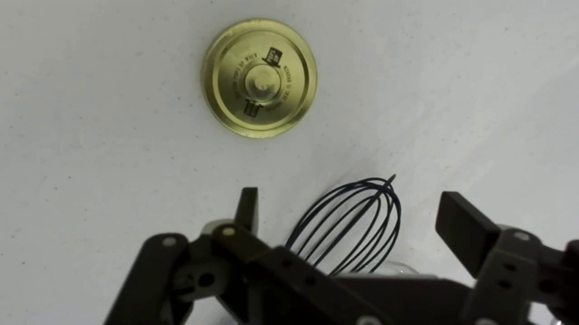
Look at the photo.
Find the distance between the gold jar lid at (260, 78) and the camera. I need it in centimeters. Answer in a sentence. The gold jar lid at (260, 78) is at a depth of 18.4cm.
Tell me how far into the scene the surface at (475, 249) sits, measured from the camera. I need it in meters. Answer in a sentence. The surface at (475, 249) is at a depth of 0.131m.
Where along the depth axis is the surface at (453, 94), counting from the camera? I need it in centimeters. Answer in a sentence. The surface at (453, 94) lies at roughly 24.1cm from the camera.
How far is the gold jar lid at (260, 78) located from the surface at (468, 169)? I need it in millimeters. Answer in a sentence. The vector from the gold jar lid at (260, 78) to the surface at (468, 169) has a length of 190mm.
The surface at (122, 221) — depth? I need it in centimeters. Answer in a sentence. The surface at (122, 221) is at a depth of 20.0cm.
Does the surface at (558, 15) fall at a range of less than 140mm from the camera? No.
